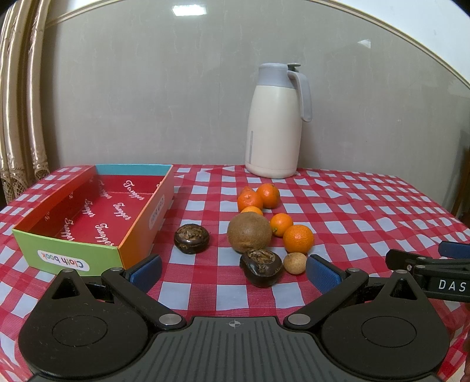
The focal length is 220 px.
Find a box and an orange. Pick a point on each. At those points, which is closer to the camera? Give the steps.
Box: at (103, 219), depth ≈ 29.4 cm
Orange: at (297, 238), depth ≈ 24.5 cm
Compare the depths: 24.5 < 29.4
Closer to the camera: orange
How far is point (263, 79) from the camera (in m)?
0.42
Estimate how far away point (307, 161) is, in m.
0.61
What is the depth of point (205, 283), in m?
0.21
